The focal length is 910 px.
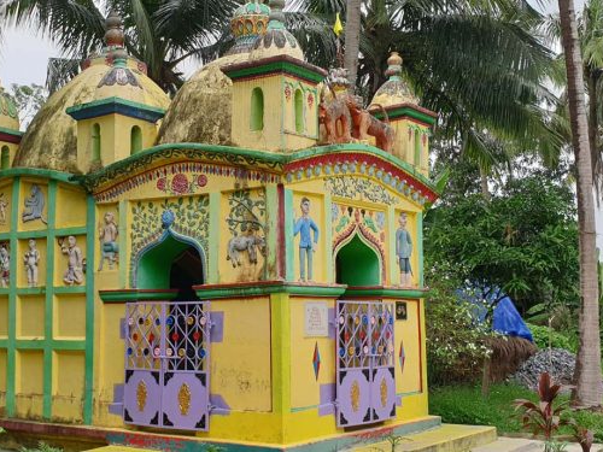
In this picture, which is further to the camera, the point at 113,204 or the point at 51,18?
the point at 51,18

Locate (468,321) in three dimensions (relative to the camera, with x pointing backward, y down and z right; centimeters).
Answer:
(-1448, 150, 262)

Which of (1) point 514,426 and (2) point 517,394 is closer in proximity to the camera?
(1) point 514,426

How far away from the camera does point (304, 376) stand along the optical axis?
8.58 metres

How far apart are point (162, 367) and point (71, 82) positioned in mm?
4427

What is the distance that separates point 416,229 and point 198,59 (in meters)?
10.4

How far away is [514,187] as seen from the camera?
28.2m

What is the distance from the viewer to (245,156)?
8.55m

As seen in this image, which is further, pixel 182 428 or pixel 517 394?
pixel 517 394

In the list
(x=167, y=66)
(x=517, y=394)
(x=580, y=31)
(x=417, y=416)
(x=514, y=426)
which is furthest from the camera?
(x=580, y=31)

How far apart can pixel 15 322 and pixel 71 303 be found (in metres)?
0.85

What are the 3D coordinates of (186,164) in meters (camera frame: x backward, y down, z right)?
(-9.08, -0.62, -1.15)

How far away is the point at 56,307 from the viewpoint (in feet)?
32.5

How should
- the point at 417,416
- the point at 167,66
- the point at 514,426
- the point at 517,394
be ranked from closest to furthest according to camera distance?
1. the point at 417,416
2. the point at 514,426
3. the point at 517,394
4. the point at 167,66

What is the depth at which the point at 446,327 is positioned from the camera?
561 inches

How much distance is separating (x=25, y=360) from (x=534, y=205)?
599 inches

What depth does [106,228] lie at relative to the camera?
958cm

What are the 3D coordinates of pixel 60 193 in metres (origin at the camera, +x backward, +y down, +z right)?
(-9.99, -0.36, -2.68)

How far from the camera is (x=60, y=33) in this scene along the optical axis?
1825cm

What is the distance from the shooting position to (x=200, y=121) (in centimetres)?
970

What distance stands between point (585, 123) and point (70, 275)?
27.3 feet

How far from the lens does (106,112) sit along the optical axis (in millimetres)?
9598

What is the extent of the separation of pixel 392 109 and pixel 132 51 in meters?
9.64
